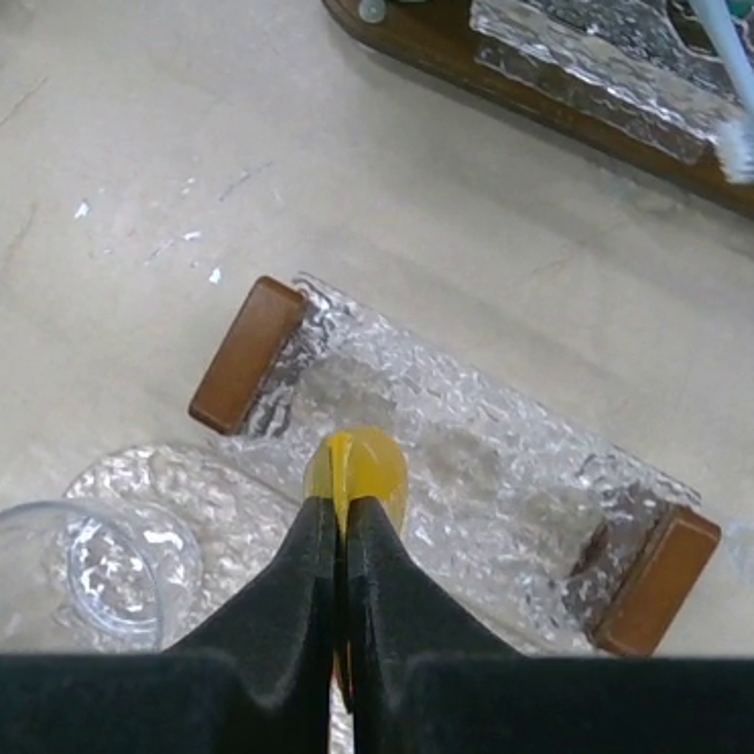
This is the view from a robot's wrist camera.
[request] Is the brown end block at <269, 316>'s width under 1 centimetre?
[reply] no
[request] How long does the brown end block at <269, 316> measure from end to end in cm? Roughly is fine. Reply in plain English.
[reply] Roughly 6 centimetres.
